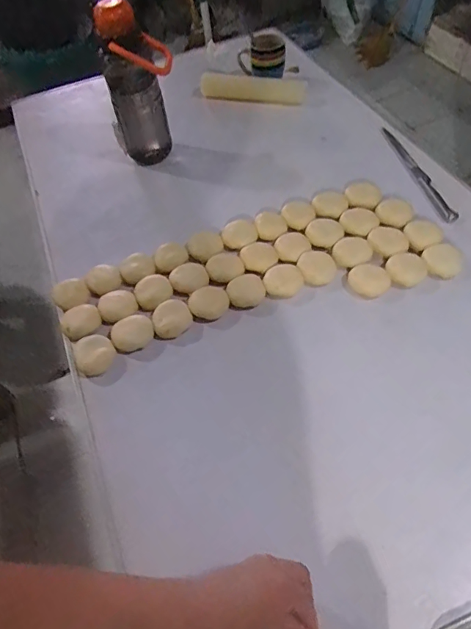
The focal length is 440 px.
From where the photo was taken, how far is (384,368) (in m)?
0.636

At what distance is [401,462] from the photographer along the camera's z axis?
557 mm

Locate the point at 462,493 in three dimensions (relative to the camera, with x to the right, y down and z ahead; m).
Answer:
(0.276, 0.217, 0.529)

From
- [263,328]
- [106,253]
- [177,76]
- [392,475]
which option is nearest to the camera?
[392,475]

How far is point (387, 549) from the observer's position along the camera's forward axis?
1.639 feet

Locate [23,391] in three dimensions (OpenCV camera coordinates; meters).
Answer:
(-0.738, 0.267, 1.518)

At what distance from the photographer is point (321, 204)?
821mm

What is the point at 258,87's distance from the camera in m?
1.108

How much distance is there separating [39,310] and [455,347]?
5.148 ft

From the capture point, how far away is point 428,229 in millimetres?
771

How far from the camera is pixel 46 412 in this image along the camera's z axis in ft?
4.922

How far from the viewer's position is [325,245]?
0.764 metres

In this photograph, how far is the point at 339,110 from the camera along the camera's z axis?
0.946 meters

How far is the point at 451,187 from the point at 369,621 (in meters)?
0.752

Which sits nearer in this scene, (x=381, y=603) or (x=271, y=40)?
(x=381, y=603)

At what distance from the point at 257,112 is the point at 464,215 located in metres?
0.553

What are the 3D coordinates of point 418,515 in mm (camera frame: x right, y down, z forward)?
(217, 238, 516)

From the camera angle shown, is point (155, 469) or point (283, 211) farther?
point (283, 211)

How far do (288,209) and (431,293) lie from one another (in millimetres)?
293

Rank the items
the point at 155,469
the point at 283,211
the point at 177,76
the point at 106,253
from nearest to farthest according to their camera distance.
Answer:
the point at 155,469
the point at 283,211
the point at 106,253
the point at 177,76

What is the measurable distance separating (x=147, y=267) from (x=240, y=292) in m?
0.173

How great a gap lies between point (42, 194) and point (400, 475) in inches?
34.87

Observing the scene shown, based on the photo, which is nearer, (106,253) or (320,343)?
(320,343)
